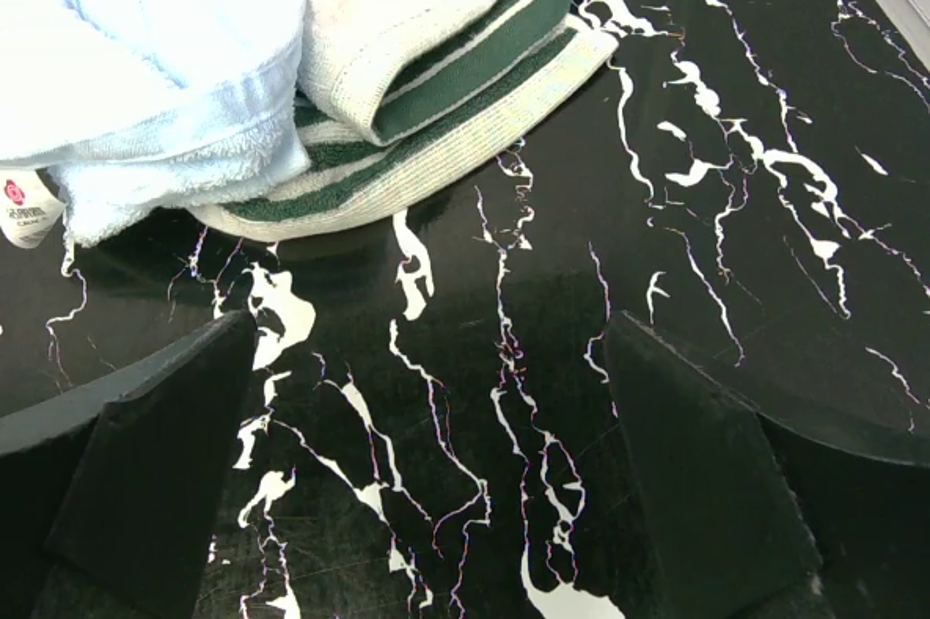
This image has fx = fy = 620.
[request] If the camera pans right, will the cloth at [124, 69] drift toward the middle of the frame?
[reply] no
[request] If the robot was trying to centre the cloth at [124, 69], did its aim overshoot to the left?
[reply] no
